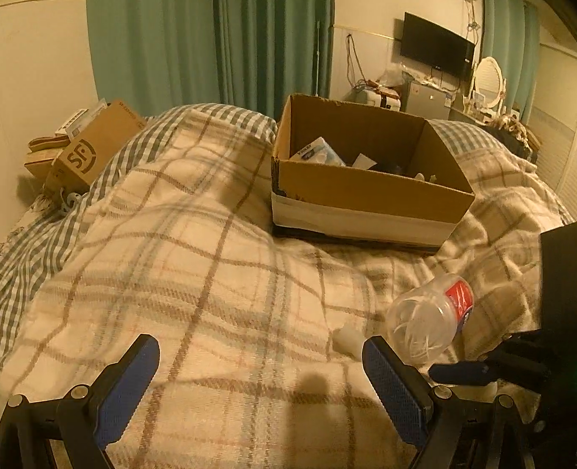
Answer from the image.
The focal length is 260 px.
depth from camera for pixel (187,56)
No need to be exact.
roughly 48 inches
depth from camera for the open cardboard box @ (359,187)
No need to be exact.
roughly 9 inches
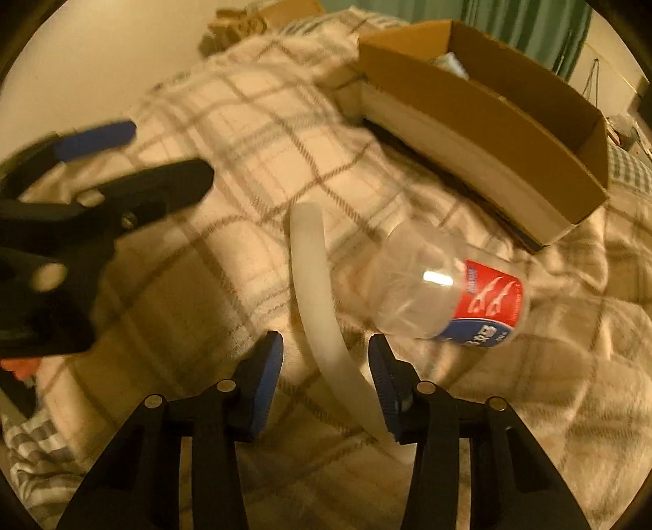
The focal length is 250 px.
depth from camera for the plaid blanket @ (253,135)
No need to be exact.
roughly 6 inches
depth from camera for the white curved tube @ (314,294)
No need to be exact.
roughly 5 inches
